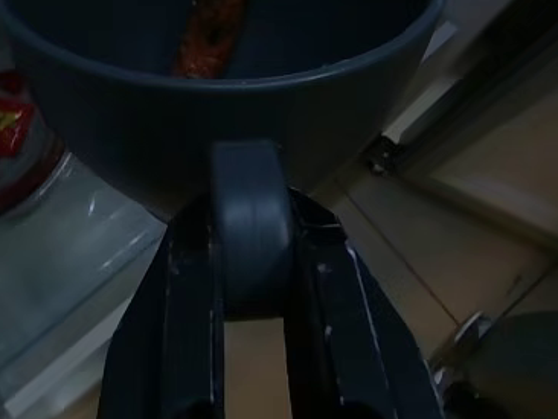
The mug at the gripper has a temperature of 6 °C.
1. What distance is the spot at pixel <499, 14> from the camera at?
Estimated at 53.7 centimeters.
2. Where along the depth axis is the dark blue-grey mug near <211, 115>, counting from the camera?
9.9 centimeters from the camera.
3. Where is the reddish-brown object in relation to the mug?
inside the mug
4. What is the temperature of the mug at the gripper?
The mug's temperature is 6 °C.
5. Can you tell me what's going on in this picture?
In a dimly lit scene, a dark gripper is at the handle of a dark blue-grey mug with a reddish-brown item in it, beside a glass-like shelf and above a tiled floor.
